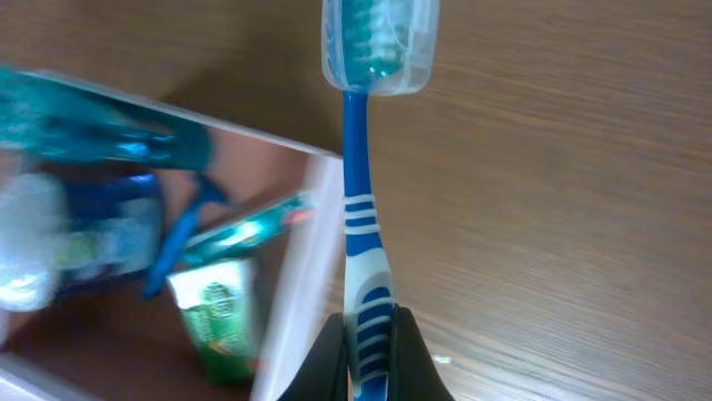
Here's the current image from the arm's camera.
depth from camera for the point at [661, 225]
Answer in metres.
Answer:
0.226 m
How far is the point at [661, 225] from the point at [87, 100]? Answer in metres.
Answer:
0.341 m
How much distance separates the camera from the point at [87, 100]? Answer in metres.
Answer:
0.182 m
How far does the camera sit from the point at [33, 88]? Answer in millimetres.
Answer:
163 mm
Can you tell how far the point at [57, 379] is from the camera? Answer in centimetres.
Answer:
23.5 cm
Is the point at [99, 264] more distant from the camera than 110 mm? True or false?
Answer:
true
